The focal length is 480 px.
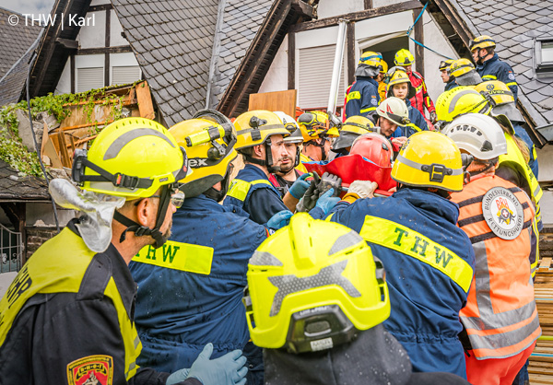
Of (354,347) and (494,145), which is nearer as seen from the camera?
(354,347)

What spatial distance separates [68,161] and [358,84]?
762 cm

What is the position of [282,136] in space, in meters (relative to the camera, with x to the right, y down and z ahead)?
(0.06, -0.56, 4.85)

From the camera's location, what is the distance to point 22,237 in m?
11.7

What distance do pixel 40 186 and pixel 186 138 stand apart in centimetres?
986

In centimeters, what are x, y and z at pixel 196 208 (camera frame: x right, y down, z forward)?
(-48, 10, 289)

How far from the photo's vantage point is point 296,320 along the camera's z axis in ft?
4.86

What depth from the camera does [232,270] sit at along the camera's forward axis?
272 cm

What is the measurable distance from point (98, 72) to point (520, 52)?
1063 cm

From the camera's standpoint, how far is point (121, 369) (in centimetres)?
200

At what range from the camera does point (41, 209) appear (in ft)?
39.3

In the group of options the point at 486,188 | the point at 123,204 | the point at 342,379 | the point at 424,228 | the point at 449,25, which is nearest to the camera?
the point at 342,379

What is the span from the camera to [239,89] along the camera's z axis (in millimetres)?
11617

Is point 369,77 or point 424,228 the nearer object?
point 424,228

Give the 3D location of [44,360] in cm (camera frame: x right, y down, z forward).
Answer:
(-88, 64, 182)

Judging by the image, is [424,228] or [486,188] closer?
[424,228]

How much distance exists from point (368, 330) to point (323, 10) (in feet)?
35.5

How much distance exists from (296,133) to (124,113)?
7.45 m

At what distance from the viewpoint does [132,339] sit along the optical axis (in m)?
2.17

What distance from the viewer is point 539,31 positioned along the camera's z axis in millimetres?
9734

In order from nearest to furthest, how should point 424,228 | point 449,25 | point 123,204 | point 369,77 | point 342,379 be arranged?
point 342,379
point 123,204
point 424,228
point 369,77
point 449,25

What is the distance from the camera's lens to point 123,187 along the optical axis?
7.38 feet

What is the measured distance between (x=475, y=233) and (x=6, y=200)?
1038 centimetres
